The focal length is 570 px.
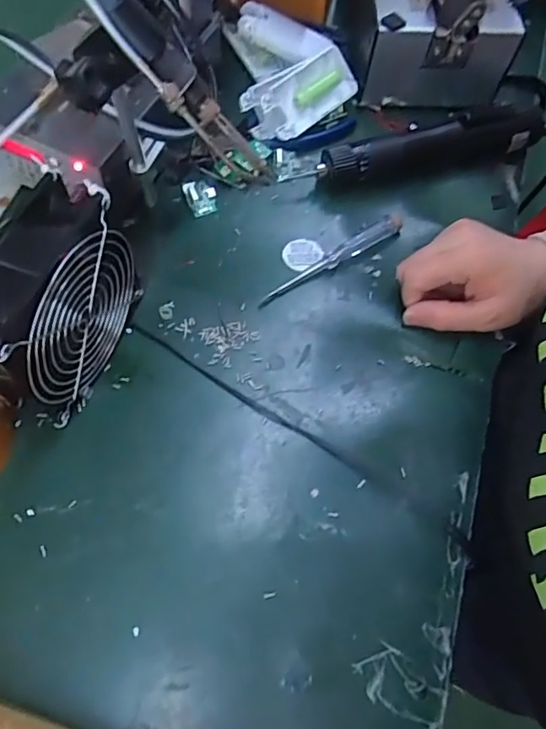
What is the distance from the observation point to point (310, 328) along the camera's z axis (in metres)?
0.429

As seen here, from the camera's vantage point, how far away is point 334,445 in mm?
396

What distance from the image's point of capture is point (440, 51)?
482mm

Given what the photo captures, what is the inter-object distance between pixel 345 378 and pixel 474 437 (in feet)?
0.328

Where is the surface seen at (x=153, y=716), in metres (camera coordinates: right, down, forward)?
(-0.068, 0.199, 0.320)

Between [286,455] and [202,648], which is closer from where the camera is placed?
[202,648]

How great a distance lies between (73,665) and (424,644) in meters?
0.208

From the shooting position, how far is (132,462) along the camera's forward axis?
0.382m

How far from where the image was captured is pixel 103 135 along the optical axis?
399 millimetres

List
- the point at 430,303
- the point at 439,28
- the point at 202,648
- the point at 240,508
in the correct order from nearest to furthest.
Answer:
the point at 202,648, the point at 240,508, the point at 430,303, the point at 439,28

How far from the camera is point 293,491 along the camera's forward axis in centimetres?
38.2

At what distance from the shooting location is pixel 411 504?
1.239ft

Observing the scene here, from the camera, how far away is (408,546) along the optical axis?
0.365 m

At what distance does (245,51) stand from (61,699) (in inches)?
21.28

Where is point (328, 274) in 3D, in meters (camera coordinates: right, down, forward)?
(0.044, -0.071, 0.448)

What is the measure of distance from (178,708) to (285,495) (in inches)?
5.41

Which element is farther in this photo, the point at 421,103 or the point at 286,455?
the point at 421,103

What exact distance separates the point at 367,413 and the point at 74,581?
0.222 meters

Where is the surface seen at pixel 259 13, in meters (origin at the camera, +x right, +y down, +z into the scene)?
(-0.012, -0.322, 0.517)

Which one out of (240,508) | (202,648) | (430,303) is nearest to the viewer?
(202,648)

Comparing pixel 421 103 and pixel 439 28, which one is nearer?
pixel 439 28

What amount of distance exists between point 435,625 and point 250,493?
5.50 inches

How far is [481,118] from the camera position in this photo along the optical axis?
482 millimetres
